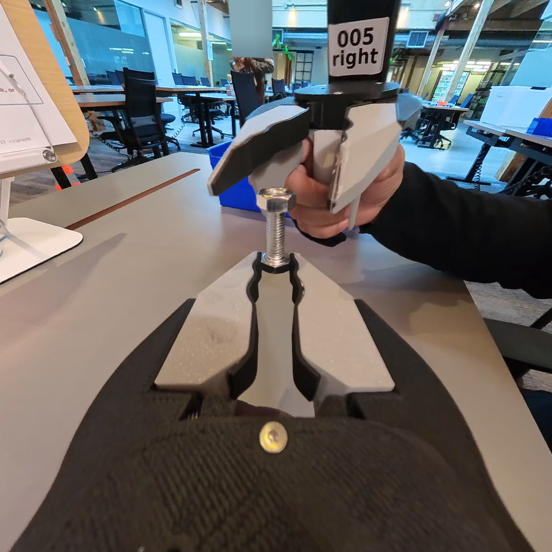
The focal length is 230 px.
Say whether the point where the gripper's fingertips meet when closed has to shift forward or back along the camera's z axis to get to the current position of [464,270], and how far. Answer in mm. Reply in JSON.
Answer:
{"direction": "forward", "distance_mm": 128}

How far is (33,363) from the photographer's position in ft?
0.65

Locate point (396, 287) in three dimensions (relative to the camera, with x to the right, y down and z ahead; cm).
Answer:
(15.6, 1.4, 29.9)

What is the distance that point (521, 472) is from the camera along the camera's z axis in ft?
0.51

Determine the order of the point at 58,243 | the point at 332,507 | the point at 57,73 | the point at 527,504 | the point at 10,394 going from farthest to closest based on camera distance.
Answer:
the point at 58,243 → the point at 57,73 → the point at 10,394 → the point at 527,504 → the point at 332,507

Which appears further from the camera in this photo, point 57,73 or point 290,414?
point 57,73

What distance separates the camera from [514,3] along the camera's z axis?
16.219ft

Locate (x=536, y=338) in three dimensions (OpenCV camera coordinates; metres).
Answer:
(0.490, 0.118, 0.436)

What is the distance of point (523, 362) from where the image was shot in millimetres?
396

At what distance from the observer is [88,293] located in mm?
264

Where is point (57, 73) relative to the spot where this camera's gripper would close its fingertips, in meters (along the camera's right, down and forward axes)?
(-0.256, -0.223, 0.119)

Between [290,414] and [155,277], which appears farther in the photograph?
[155,277]

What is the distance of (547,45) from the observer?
401.4cm

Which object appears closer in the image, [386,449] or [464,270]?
[386,449]

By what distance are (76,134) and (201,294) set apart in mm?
353

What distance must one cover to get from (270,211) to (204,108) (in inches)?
191.95

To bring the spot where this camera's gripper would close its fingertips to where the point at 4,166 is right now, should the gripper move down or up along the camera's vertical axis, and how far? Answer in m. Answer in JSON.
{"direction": "up", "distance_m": 0.093}

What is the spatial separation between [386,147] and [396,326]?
0.656 feet

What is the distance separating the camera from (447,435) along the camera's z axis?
0.05 metres

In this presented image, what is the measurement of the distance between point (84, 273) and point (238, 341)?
0.31 meters

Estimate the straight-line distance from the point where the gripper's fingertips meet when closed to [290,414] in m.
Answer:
0.12

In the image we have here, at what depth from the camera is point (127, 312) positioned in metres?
0.25

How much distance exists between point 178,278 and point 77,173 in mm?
3575

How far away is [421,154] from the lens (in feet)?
15.21

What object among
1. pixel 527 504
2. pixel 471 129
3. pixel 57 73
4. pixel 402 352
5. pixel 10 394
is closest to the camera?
pixel 402 352

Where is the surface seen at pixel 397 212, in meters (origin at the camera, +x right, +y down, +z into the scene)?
(0.123, -0.064, 0.234)

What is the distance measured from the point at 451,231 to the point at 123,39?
7.61 metres
